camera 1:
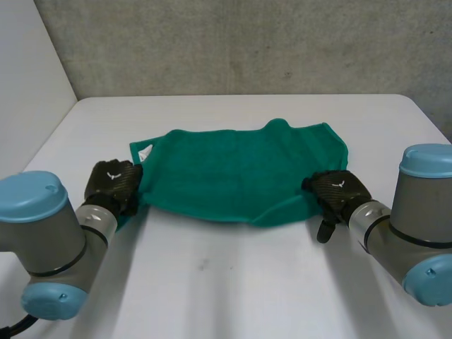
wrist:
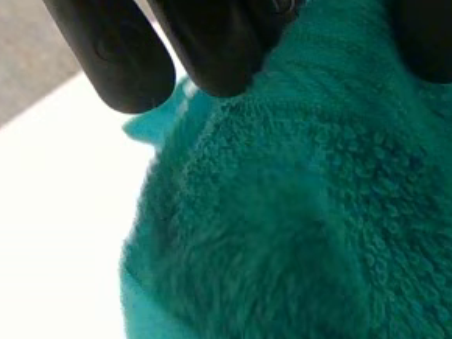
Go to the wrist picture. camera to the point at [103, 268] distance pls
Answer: 28.5 centimeters.
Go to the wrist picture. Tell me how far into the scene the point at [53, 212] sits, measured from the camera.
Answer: 38.0 centimeters.
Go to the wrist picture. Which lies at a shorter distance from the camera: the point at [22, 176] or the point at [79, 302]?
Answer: The point at [79, 302].
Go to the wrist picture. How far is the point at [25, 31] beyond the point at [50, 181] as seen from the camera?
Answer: 21.8 centimeters.
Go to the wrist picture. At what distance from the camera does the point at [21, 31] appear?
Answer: 64.5 centimeters.
